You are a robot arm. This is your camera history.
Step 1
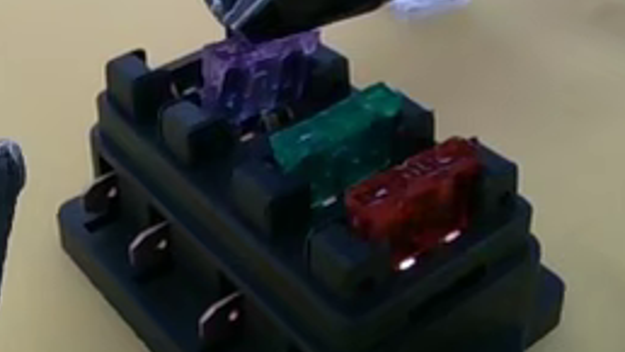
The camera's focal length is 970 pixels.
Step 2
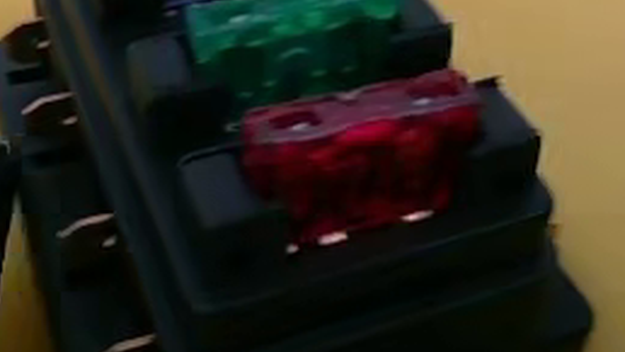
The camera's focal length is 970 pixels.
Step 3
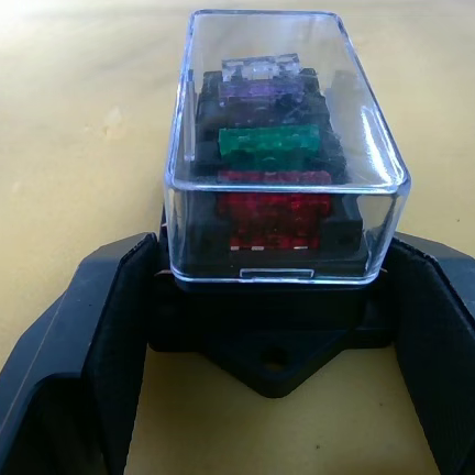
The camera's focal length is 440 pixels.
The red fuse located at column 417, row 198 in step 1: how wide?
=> 1.2 cm
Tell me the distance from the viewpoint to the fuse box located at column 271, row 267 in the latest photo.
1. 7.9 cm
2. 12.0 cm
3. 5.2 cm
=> 1
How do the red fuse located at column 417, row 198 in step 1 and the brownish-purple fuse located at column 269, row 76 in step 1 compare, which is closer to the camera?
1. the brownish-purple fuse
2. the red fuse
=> 2
